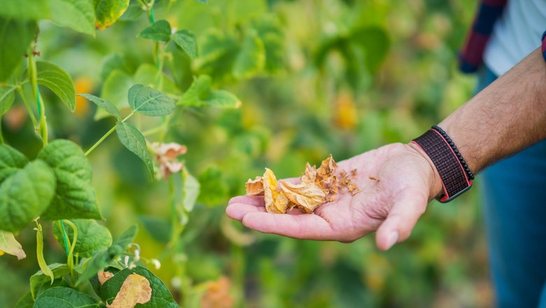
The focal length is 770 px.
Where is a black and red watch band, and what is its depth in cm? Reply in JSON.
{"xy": [446, 163], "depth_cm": 66.3}
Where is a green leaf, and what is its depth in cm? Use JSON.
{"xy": [70, 182], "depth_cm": 52.1}
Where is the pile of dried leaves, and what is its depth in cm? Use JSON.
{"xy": [304, 189], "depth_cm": 68.0}
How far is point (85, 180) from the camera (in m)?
0.523
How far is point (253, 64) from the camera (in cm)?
81.7
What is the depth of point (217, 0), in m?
0.861
